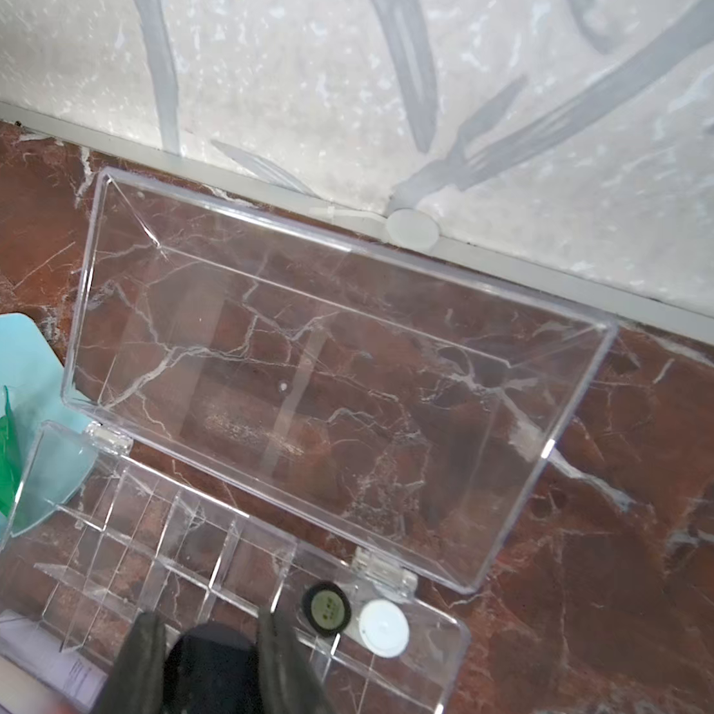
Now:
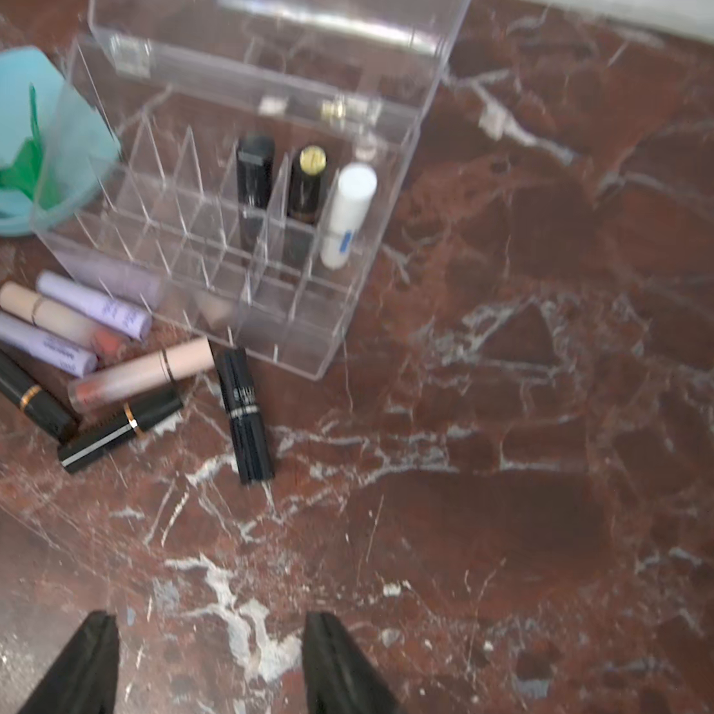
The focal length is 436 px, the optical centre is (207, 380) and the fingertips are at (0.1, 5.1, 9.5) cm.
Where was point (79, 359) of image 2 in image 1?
out of view
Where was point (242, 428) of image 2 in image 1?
out of view
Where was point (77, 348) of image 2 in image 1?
out of view
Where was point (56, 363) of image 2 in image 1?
out of view
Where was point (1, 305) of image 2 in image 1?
out of view
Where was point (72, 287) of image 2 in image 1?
[32, 636]
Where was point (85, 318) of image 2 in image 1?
[43, 690]
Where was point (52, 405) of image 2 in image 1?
out of view
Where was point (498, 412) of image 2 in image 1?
out of view
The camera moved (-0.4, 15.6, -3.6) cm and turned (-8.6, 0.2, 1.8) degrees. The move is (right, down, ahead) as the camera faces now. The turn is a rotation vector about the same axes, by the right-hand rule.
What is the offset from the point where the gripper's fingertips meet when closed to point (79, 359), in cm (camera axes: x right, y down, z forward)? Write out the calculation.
Same point in image 1: out of view, so can't triangulate
Depth ≈ 27.3 cm
Right of the camera = (x - centre x) * depth / focal length = (79 - 207) * 27.3 / 436 = -8.0 cm
Down from the camera = (y - centre y) * depth / focal length = (359 - 380) * 27.3 / 436 = -1.3 cm
Offset = (right, down, depth) - fingertips = (-8.0, -1.3, 27.3) - (0.1, 5.1, 9.5) = (-8.1, -6.4, 17.8) cm
Between the fingers? no
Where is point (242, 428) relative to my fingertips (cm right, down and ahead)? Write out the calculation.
Same point in image 1: out of view, so can't triangulate
Depth ≈ 25.2 cm
Right of the camera ≈ 2.0 cm
Down from the camera ≈ 2.6 cm
Offset = (right, down, depth) - fingertips = (2.0, 2.6, 25.2) - (0.1, 5.1, 9.5) = (1.9, -2.5, 15.7) cm
Between the fingers? no
